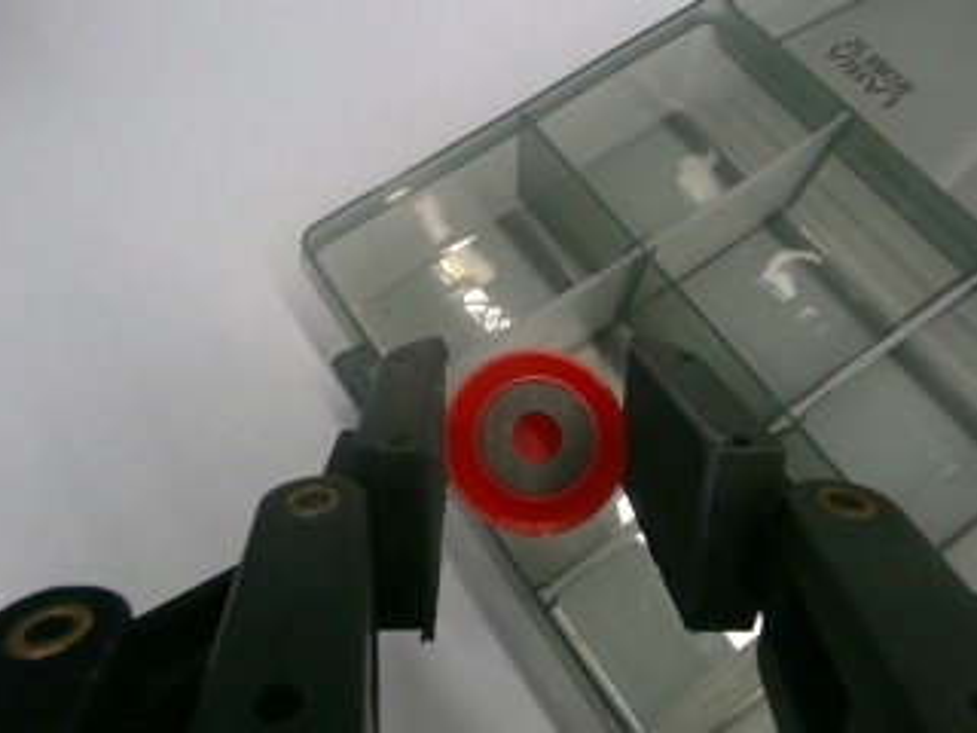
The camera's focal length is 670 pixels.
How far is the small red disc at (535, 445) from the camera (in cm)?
8.7
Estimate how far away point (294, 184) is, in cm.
21.0
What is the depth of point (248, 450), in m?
0.18
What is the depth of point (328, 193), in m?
0.21
